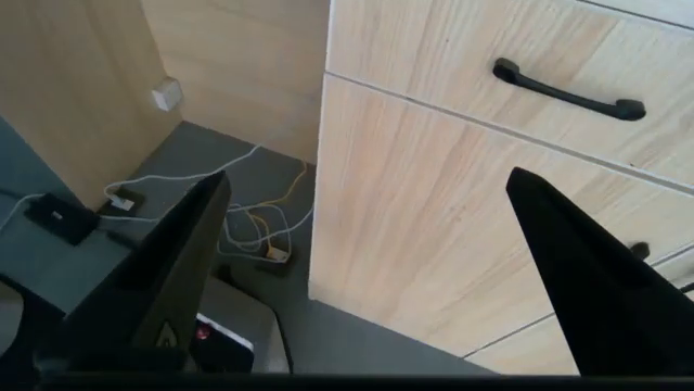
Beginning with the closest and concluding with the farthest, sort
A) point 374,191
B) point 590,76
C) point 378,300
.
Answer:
point 590,76, point 374,191, point 378,300

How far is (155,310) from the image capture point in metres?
0.07

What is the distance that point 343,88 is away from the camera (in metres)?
0.41

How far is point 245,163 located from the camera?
1244 millimetres

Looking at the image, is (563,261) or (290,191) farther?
(290,191)

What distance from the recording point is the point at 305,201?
119.2cm

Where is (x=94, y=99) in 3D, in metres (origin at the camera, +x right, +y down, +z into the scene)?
(-0.719, -0.276, 1.014)

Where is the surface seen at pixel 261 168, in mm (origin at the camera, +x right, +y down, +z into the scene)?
(-291, -93, 1237)

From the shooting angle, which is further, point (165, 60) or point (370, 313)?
point (165, 60)

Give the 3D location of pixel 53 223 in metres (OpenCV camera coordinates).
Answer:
(-0.934, 0.087, 1.133)

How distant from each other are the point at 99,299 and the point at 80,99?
3.837ft

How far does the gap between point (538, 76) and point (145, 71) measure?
1.19 meters

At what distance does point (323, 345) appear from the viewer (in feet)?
3.30

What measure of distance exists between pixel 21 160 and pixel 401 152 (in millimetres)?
1268

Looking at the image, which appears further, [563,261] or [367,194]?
[367,194]

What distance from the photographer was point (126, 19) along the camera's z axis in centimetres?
100.5

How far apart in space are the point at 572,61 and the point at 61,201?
1426 mm

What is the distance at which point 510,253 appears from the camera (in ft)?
1.90

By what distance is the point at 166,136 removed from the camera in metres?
1.35

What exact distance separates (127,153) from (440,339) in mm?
1176

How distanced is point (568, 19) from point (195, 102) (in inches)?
53.05

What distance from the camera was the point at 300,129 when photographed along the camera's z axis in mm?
1287

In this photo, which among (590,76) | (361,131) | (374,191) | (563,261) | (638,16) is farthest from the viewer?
(374,191)
